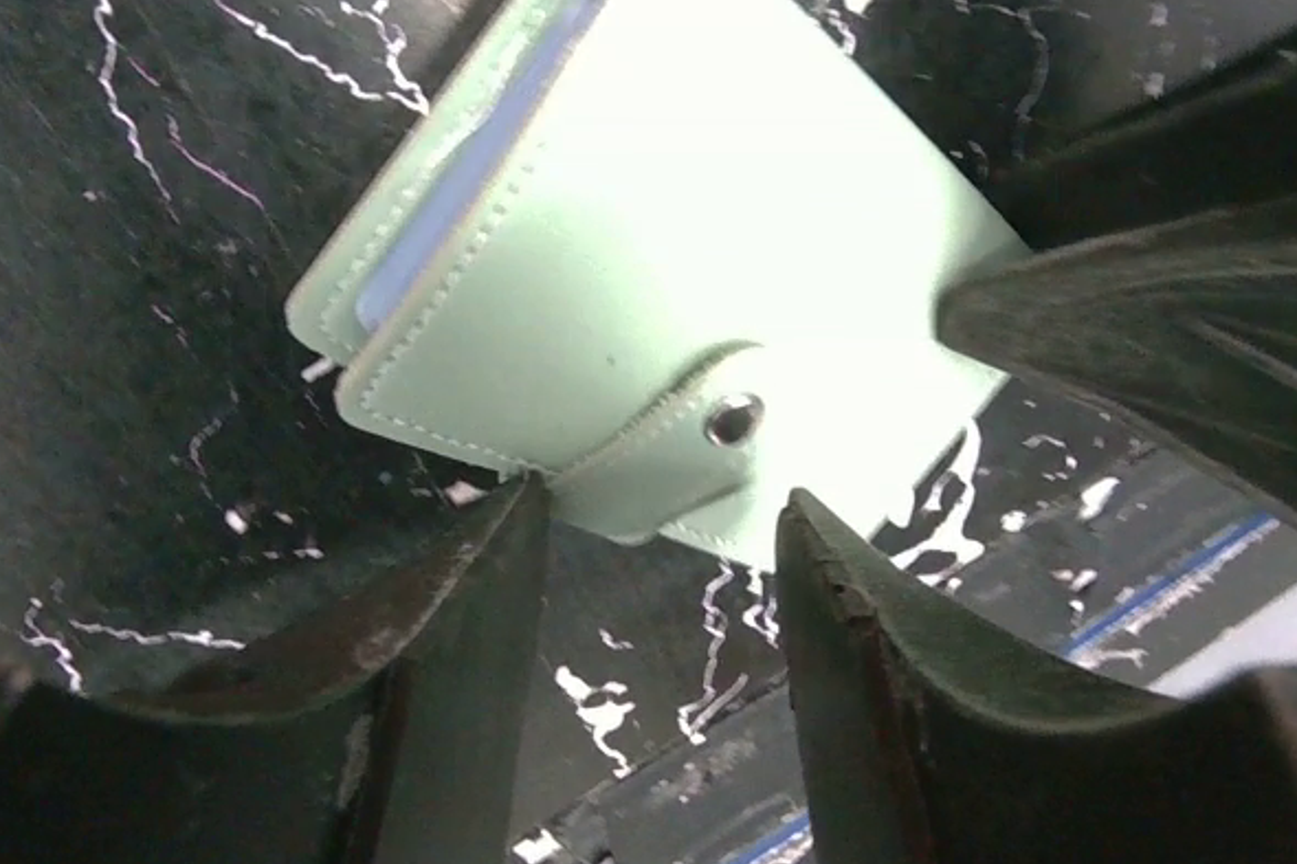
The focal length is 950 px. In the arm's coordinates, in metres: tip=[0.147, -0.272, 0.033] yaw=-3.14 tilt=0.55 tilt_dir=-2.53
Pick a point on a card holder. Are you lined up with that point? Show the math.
Card holder: at (634, 247)
Spot straight below the gripper: (646, 491)
Gap right in the image ~ -0.002 m
Gap up in the image ~ 0.042 m
Image right, in the arm's axes = (cos(yaw), sin(yaw)) = (cos(-3.14), sin(-3.14)) = (-1.000, -0.002)
Image up, in the arm's axes = (-sin(yaw), cos(yaw)) = (0.002, -1.000)
Move = gap right * image right + gap up * image up = -0.002 * (-1.000, -0.002) + 0.042 * (0.002, -1.000) = (0.002, -0.042) m
Goal = tip + move = (0.147, -0.272) + (0.002, -0.042) = (0.149, -0.314) m
Length of the move = sqrt(0.002**2 + (-0.042)**2) = 0.042 m
Lined up (within 0.02 m)? 0.042 >= 0.02, so no
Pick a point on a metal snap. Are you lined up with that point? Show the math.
Metal snap: at (735, 418)
Spot straight below the gripper: (646, 491)
Gap right in the image ~ 0.013 m
Gap up in the image ~ 0.012 m
Image right, in the arm's axes = (cos(yaw), sin(yaw)) = (cos(-3.14), sin(-3.14)) = (-1.000, -0.002)
Image up, in the arm's axes = (-sin(yaw), cos(yaw)) = (0.002, -1.000)
Move = gap right * image right + gap up * image up = 0.013 * (-1.000, -0.002) + 0.012 * (0.002, -1.000) = (-0.013, -0.012) m
Goal = tip + move = (0.147, -0.272) + (-0.013, -0.012) = (0.134, -0.284) m
Length of the move = sqrt((-0.013)**2 + (-0.012)**2) = 0.018 m
Lined up (within 0.02 m)? 0.018 < 0.02, so yes
